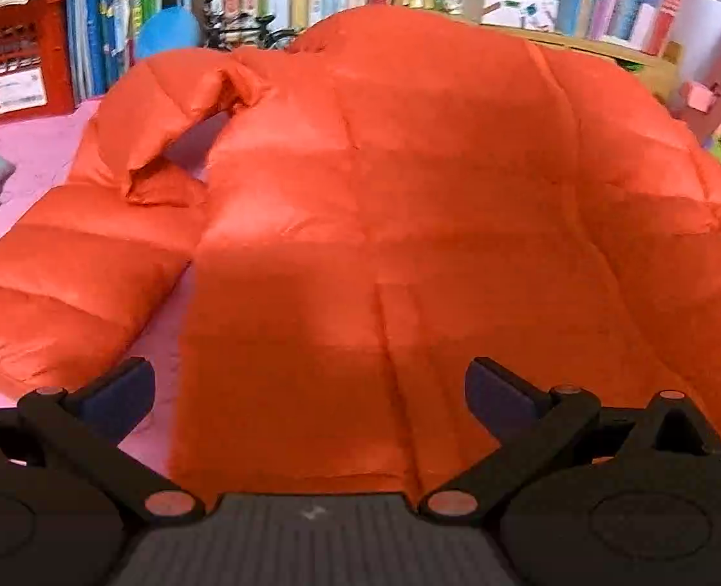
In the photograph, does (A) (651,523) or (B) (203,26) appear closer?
(A) (651,523)

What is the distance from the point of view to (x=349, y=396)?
0.623 ft

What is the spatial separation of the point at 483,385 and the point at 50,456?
0.107 meters

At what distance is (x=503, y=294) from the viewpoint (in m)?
0.238

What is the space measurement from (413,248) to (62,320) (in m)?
0.180

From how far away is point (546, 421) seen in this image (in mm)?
87

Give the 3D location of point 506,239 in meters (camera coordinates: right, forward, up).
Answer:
(0.084, 0.267, 0.029)

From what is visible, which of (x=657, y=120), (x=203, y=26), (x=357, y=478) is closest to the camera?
(x=357, y=478)

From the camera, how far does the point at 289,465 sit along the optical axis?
6.51 inches

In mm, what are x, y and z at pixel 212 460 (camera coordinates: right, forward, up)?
(-52, 161, -61)

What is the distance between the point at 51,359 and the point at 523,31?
1.921ft

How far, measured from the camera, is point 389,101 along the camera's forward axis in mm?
265

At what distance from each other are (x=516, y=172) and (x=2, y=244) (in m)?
0.317

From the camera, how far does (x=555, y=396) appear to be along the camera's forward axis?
99mm

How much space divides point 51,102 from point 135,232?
30.6 cm

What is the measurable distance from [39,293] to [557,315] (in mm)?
262

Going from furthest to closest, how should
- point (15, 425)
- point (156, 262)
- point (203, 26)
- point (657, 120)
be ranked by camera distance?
point (203, 26) → point (657, 120) → point (156, 262) → point (15, 425)

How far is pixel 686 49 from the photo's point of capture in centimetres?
55.1

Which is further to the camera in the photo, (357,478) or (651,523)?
(357,478)

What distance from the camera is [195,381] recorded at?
0.183 m

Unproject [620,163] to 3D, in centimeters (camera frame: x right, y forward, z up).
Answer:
(18.8, 29.9, 8.7)

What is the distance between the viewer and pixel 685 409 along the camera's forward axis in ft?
0.262
